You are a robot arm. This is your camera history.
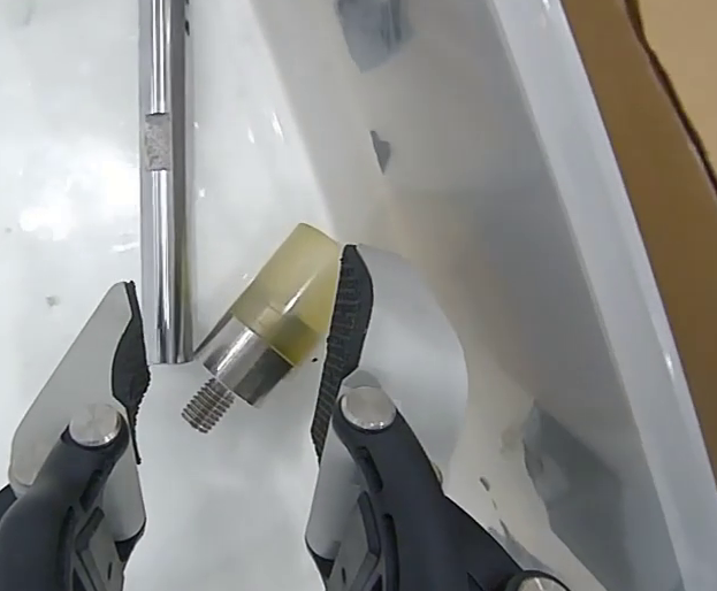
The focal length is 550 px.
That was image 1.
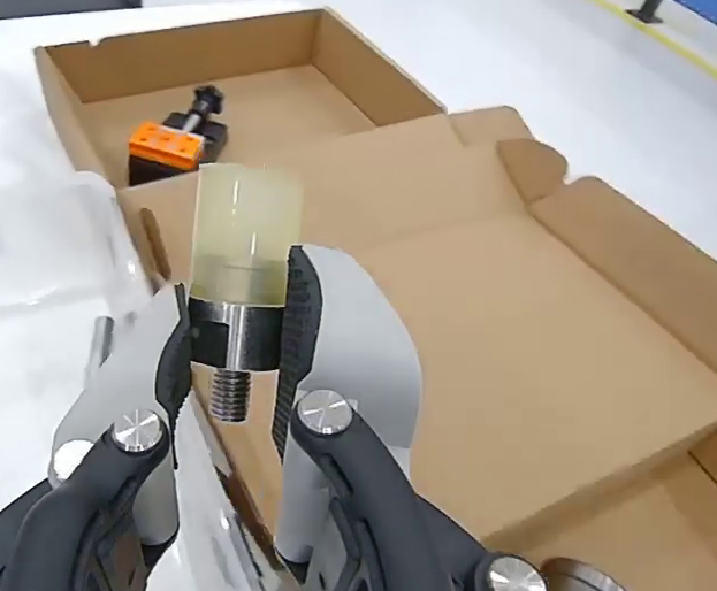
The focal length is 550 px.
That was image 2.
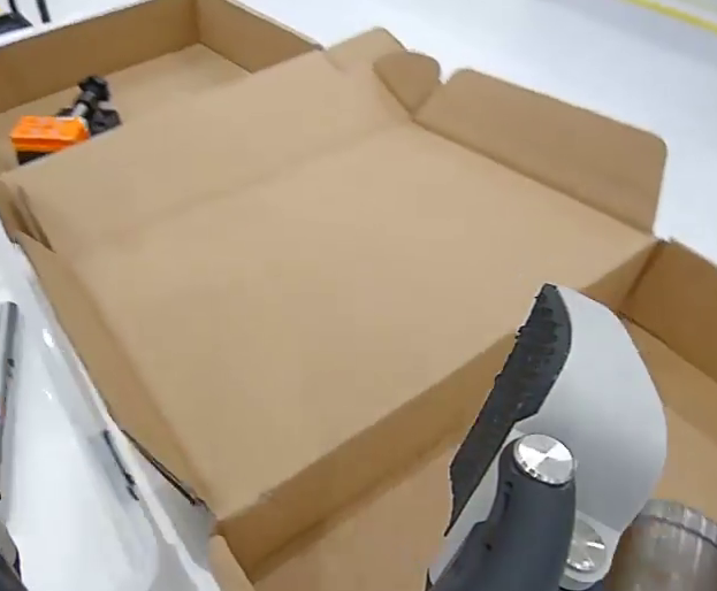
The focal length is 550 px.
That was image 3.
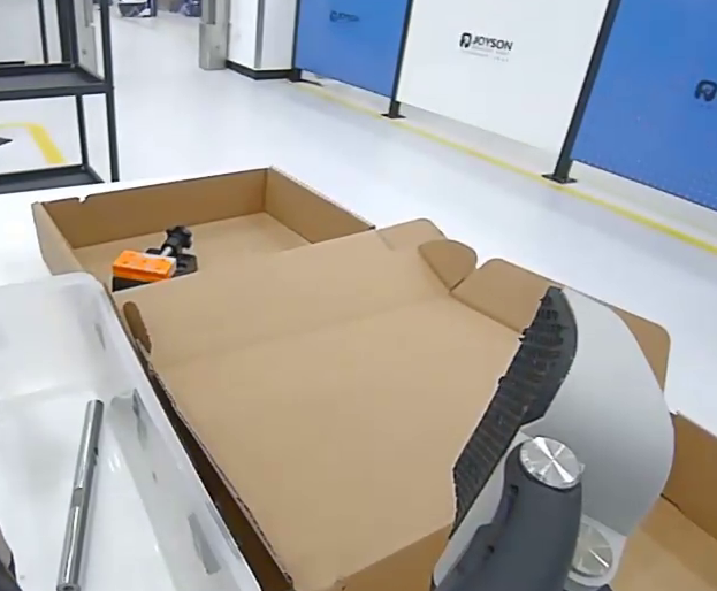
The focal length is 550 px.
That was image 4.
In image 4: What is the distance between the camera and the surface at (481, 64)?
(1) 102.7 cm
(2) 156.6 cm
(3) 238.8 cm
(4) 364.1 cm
(4)
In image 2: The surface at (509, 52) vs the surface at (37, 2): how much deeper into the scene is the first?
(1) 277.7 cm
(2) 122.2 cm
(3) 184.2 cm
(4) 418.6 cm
(2)
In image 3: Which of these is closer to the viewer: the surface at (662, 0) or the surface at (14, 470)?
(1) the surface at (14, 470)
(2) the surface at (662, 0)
(1)
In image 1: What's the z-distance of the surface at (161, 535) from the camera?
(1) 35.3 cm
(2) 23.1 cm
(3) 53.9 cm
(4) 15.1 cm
(4)
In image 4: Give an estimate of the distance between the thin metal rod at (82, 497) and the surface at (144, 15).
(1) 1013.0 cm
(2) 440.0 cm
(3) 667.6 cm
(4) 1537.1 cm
(3)
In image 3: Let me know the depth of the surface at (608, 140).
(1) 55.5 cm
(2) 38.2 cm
(2)
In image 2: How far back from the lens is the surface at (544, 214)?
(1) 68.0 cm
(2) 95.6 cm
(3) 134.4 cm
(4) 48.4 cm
(4)
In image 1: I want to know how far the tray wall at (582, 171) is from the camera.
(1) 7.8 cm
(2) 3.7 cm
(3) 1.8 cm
(1)
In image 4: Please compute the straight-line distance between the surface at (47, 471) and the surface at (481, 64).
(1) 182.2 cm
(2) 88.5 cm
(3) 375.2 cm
(3)
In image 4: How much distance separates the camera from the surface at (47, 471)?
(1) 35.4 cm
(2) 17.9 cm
(1)
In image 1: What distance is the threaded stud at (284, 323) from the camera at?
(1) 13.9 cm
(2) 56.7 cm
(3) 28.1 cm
(1)
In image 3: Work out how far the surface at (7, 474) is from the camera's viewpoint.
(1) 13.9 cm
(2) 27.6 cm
(2)
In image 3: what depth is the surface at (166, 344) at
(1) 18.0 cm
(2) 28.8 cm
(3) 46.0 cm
(2)
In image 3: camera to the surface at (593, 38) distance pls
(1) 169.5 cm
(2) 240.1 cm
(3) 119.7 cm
(2)
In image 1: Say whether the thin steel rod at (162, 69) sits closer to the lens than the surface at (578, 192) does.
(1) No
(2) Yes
(1)
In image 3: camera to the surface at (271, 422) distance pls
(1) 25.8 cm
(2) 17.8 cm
(1)
